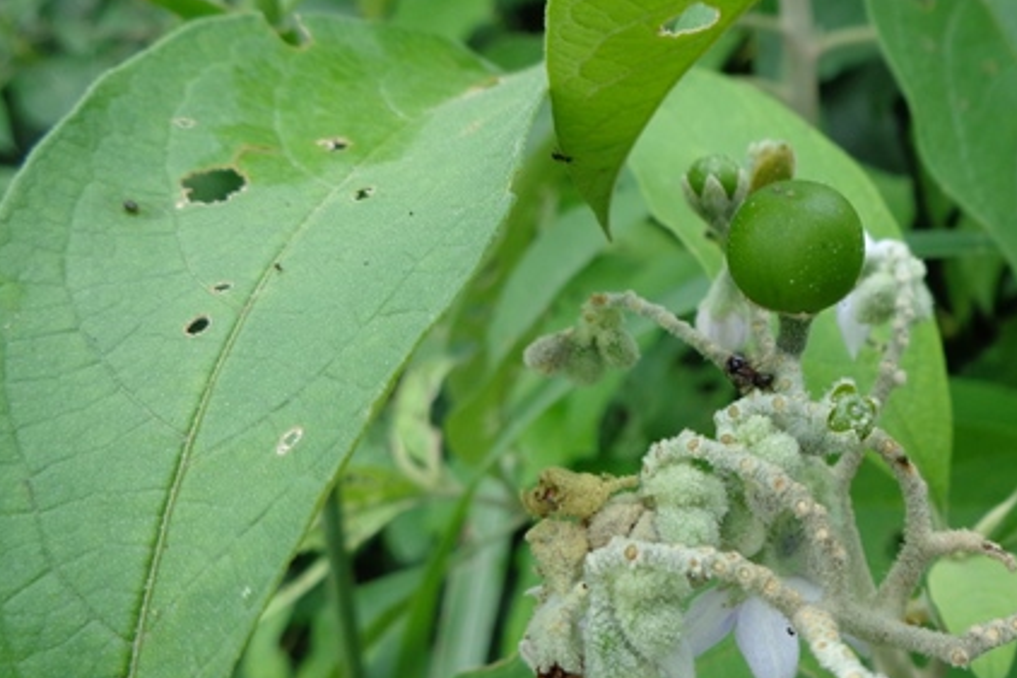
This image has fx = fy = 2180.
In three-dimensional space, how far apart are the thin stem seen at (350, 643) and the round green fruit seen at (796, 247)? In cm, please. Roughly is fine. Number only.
11

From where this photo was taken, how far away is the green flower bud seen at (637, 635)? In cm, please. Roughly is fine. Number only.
16

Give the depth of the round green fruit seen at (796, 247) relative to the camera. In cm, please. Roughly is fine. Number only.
18

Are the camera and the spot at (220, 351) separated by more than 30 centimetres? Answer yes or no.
No

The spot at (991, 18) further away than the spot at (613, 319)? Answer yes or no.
Yes

